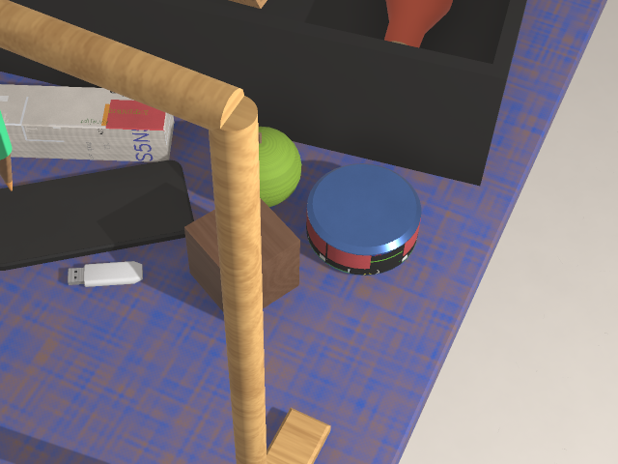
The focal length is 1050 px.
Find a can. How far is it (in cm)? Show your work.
Position in the image: (363, 218)
Edges: (306, 219), (420, 219)
Apparent size = 420 - 306 = 114 px
True size ≈ 8.4 cm
Distance from the camera = focal length × true size / apparent size = 1050 × 8.4 / 114 = 77.4 cm
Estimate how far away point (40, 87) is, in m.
0.830
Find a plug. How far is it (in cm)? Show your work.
Position in the image: (106, 274)
Edges: (67, 276), (142, 271)
Apparent size = √((142 - 67)² + (276 - 271)²) = 75 px
True size ≈ 5.5 cm
Distance from the camera = focal length × true size / apparent size = 1050 × 5.5 / 75 = 77.0 cm
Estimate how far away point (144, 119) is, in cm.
81.3
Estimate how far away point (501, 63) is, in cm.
74.4
